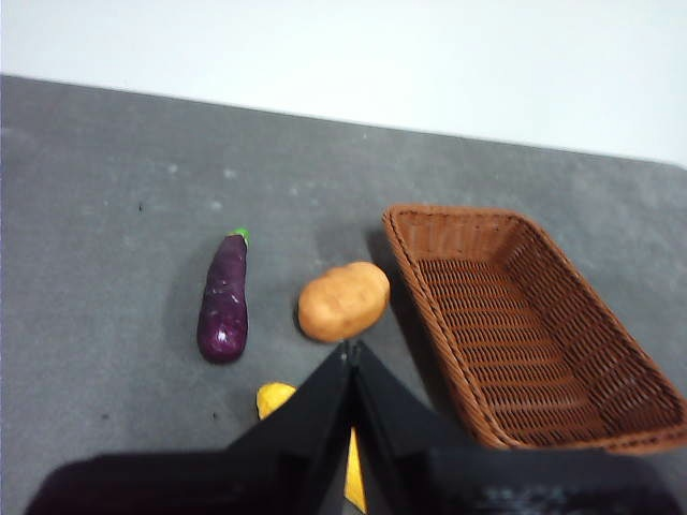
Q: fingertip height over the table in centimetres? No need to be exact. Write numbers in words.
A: Twenty-three centimetres
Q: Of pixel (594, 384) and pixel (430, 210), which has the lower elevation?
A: Pixel (594, 384)
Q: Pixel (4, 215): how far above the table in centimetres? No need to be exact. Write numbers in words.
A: Zero centimetres
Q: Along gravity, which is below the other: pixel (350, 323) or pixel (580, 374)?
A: Pixel (580, 374)
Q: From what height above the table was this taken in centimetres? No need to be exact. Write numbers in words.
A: Thirty-four centimetres
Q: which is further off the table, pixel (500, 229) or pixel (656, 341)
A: Pixel (500, 229)
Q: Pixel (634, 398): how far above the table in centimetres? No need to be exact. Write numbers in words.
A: Four centimetres
